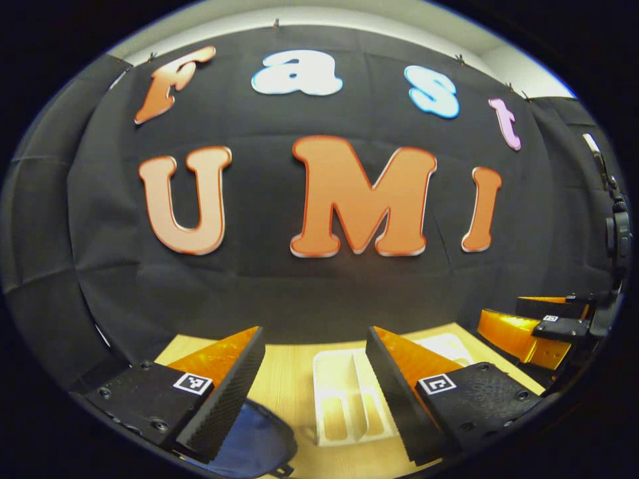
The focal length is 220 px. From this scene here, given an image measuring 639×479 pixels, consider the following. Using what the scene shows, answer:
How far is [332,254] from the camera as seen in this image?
51.7 cm

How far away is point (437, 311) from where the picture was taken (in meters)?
0.594

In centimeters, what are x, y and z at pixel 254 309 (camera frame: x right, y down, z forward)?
(-18.1, 22.1, 54.7)

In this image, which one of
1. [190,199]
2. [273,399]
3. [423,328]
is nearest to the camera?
[273,399]

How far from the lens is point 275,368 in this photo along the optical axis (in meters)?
0.473

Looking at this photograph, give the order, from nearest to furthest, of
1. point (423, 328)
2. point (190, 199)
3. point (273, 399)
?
point (273, 399) < point (190, 199) < point (423, 328)

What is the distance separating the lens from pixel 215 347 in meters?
0.096

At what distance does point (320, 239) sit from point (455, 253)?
417 mm

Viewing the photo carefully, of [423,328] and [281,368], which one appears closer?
[281,368]

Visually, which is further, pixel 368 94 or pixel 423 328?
pixel 423 328

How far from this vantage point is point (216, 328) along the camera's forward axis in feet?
1.819

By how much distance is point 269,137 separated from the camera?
16.72 inches

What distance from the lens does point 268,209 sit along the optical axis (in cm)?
47.4

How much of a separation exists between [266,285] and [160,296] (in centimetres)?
36.8

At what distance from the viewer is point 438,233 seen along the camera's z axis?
54.0 cm

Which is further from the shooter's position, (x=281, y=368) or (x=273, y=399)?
(x=281, y=368)

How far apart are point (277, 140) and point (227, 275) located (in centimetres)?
40.3

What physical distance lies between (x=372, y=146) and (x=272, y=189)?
263 millimetres

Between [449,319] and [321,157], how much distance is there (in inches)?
28.03

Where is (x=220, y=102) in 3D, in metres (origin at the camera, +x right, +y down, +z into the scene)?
(-0.239, -0.389, 0.380)

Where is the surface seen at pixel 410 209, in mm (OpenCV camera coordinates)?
(229, -87, 498)

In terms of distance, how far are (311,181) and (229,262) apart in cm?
29.7

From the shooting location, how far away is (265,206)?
47.1cm
